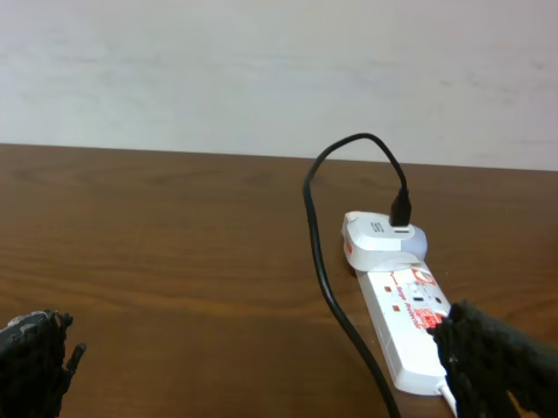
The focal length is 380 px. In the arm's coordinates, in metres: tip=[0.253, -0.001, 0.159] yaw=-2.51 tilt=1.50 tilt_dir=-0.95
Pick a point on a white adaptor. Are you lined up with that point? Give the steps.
White adaptor: pixel (383, 248)
Going straight down, the gripper lands: below the picture
Gap right in the picture ≈ 0.124 m
Gap up in the picture ≈ 0.207 m
Picture right, in the arm's axes = (cos(yaw), sin(yaw)) = (cos(-2.51), sin(-2.51)) = (-0.807, -0.590)
Picture up, in the arm's axes = (-sin(yaw), cos(yaw)) = (0.590, -0.807)
Move = gap right * picture right + gap up * picture up = 0.124 * (-0.807, -0.590) + 0.207 * (0.590, -0.807) = (0.022, -0.240) m
Target = tip + move = (0.253, -0.001) + (0.022, -0.240) = (0.275, -0.241) m
Distance to move = sqrt(0.022^2 + (-0.240)^2) = 0.241 m
Lined up (within 0.02 m)? 0.241 >= 0.02, so no
